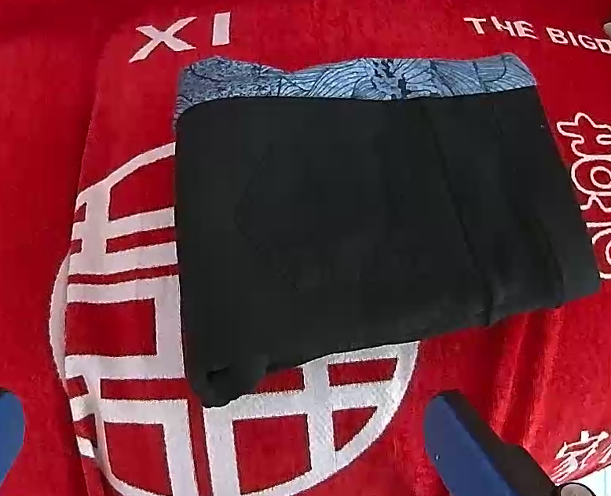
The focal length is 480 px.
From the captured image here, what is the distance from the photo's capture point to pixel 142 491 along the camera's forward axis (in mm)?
301

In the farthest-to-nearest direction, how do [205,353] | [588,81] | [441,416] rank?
1. [588,81]
2. [205,353]
3. [441,416]

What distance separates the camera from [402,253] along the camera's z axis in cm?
28.1

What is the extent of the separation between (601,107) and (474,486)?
0.493 m

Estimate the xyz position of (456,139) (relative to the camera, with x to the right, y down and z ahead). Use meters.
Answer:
(0.104, -0.072, 0.310)

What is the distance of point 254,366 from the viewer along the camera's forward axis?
0.836 feet

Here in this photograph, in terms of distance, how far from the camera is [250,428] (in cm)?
30.6

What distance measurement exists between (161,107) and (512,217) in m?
0.292

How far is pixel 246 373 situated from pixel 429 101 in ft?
0.711

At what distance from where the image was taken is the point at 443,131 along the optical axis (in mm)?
312

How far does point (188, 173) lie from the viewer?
0.275 metres

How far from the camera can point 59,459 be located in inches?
11.53

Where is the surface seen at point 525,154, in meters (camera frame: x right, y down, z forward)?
(0.155, -0.064, 0.308)

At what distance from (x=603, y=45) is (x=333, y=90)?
0.435 meters

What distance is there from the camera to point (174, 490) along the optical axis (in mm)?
301

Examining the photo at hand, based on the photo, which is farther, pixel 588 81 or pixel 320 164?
pixel 588 81

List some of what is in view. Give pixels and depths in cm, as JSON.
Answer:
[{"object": "red sofa seat", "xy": [30, 156], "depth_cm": 36.7}]

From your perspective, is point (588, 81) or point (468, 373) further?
point (588, 81)
